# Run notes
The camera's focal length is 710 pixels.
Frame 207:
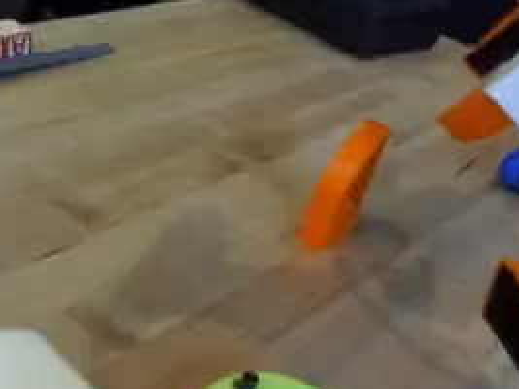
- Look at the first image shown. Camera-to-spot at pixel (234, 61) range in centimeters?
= 77.3
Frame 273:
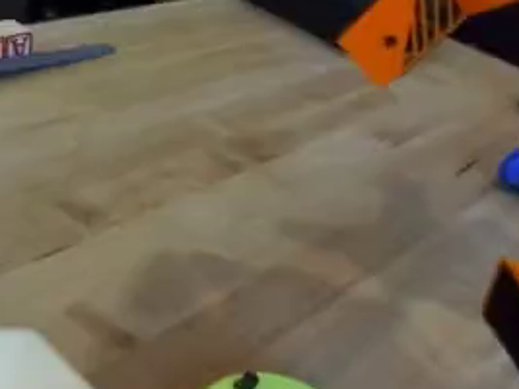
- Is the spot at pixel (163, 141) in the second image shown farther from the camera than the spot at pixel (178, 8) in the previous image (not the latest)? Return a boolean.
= False
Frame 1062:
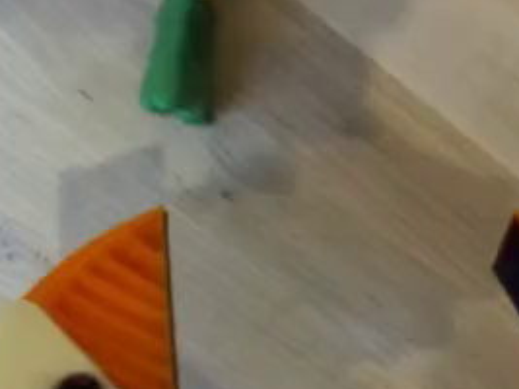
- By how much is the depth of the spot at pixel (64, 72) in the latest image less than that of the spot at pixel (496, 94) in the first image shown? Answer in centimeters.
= 13.5
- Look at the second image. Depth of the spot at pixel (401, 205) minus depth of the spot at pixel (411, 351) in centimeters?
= 15.2
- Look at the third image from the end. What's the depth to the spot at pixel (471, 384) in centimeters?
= 43.1
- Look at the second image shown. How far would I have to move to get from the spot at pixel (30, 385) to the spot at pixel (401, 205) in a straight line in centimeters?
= 50.6
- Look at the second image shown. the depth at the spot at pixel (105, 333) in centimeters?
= 38.7
